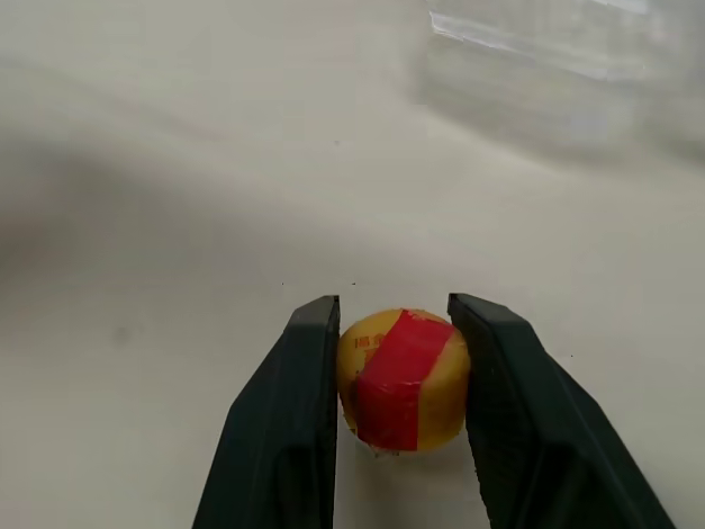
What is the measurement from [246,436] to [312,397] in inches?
0.41

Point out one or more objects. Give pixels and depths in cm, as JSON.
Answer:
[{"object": "cap", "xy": [403, 379], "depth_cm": 7.5}]

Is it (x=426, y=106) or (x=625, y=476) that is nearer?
(x=625, y=476)

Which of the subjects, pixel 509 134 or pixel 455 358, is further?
pixel 509 134

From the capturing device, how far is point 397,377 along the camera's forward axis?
0.075 meters

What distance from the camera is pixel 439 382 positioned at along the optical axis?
0.246 ft

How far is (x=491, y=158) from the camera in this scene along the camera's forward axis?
0.183 m

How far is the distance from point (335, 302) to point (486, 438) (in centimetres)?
3.8

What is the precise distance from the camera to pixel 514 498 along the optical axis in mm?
65

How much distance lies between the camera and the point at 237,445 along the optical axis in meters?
0.060

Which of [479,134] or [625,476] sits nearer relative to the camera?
[625,476]

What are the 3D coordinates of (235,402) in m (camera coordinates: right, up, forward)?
(-0.017, -0.020, 0.065)

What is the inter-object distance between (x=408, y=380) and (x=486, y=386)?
0.013 m

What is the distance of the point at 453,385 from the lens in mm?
76

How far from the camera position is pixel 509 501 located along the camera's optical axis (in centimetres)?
6.6

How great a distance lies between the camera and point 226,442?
2.39 inches

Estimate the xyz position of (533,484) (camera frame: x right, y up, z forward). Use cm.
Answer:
(2.5, -3.1, 6.2)

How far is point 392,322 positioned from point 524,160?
5.06 inches
